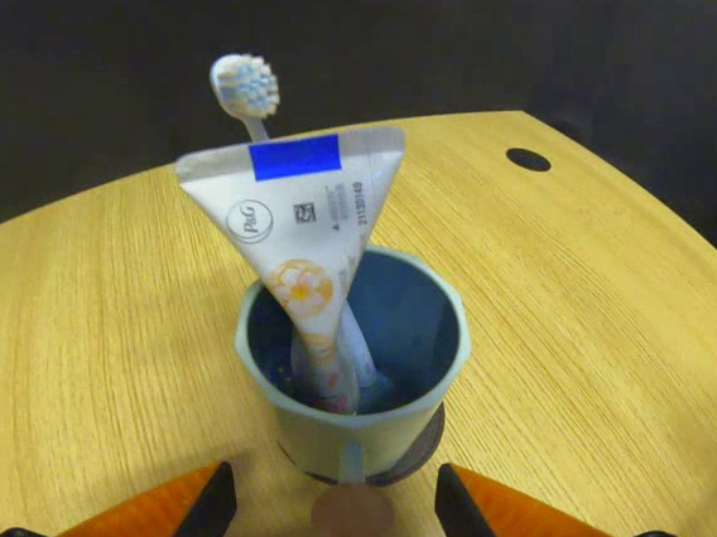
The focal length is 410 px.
The distance between the camera and the wooden table at (29,347) comes out to 22 cm.
The camera depth at pixel (105,431) is 18 cm.
Pixel (96,448) lies at roughly 17 cm from the camera.
Of the two, pixel (371,78) and pixel (179,375), the farther is pixel (371,78).
Judging by eye, pixel (107,328) is 24 cm from the camera.
The camera sees pixel (120,339) at a depth of 23 cm.
Looking through the camera, pixel (173,385) is about 21 cm away.
